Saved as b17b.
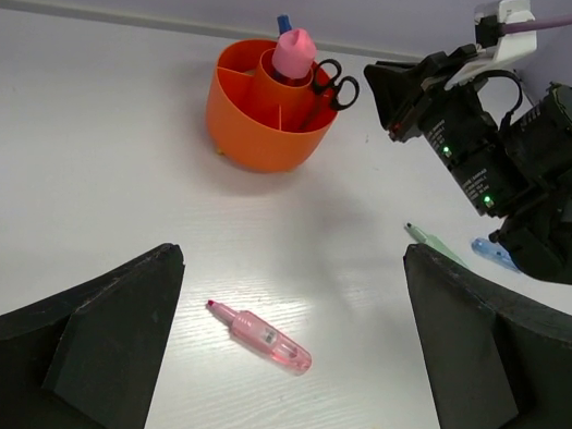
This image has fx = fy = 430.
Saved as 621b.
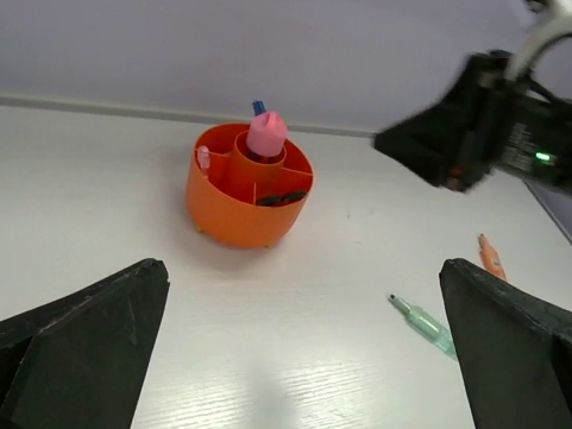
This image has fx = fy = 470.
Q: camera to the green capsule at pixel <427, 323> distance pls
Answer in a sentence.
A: Its depth is about 59.2 cm.
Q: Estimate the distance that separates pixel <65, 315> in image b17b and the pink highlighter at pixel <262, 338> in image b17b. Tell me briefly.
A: Best guess: 34.6 cm.
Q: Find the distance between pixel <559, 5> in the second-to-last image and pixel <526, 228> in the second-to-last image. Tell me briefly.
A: Around 68.3 cm, point to point.
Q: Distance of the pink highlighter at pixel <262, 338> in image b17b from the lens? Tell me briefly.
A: 41.7 cm.
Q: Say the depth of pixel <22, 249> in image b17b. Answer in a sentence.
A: It's roughly 39.6 cm from the lens.
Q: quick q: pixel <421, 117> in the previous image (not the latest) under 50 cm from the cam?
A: yep
